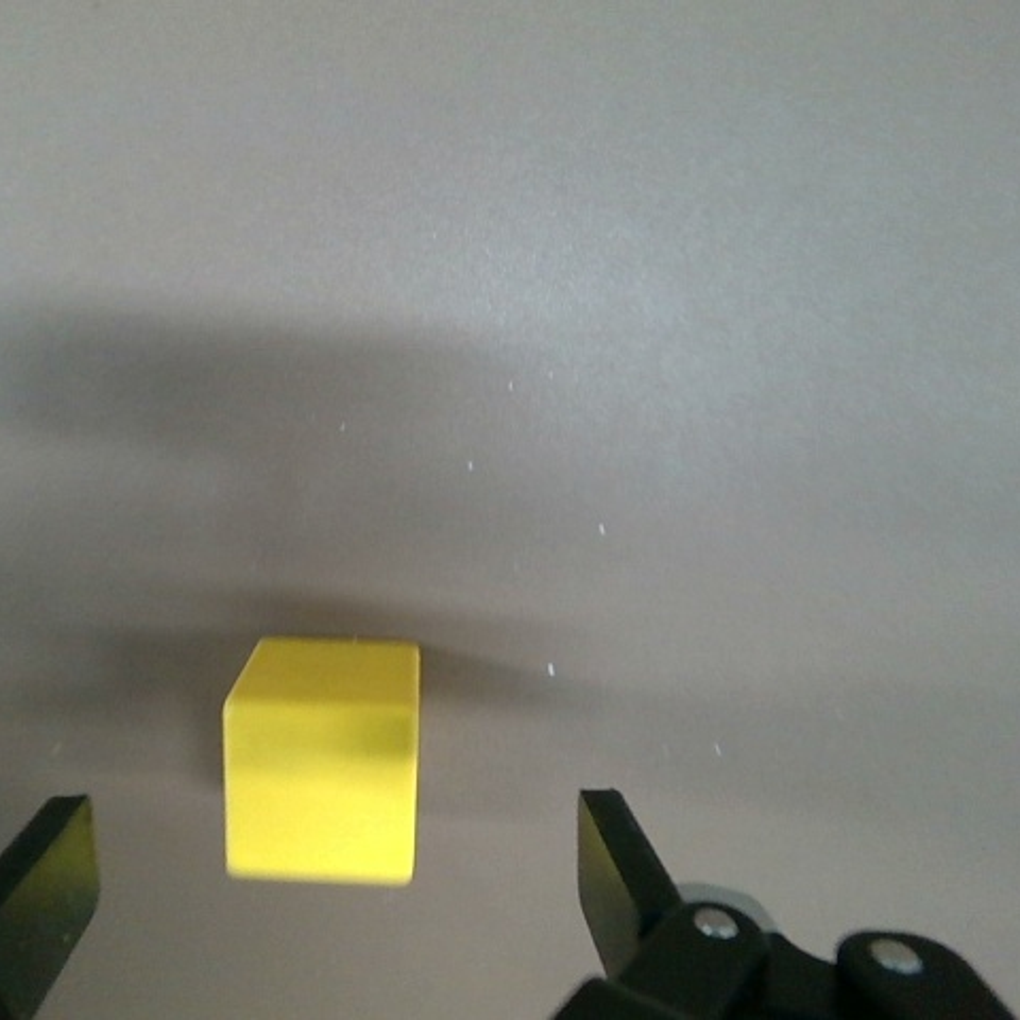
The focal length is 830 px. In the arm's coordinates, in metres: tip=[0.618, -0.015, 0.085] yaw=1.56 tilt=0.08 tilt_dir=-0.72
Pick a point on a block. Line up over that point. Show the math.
Block: at (324, 712)
Where the gripper would land: (356, 722)
Gap right in the picture ≈ -0.009 m
Gap up in the picture ≈ 0.002 m
Picture right, in the arm's axes = (cos(yaw), sin(yaw)) = (cos(1.56), sin(1.56)) = (0.011, 1.000)
Picture up, in the arm's axes = (-sin(yaw), cos(yaw)) = (-1.000, 0.011)
Move = gap right × picture right + gap up × picture up = -0.009 × (0.011, 1.000) + 0.002 × (-1.000, 0.011) = (-0.002, -0.009) m
New position = tip + move = (0.618, -0.015) + (-0.002, -0.009) = (0.616, -0.024) m
Length of the move = √((-0.002)² + (-0.009)²) = 0.009 m
Lined up to begin with (within 0.02 m)? 0.009 < 0.02, so yes
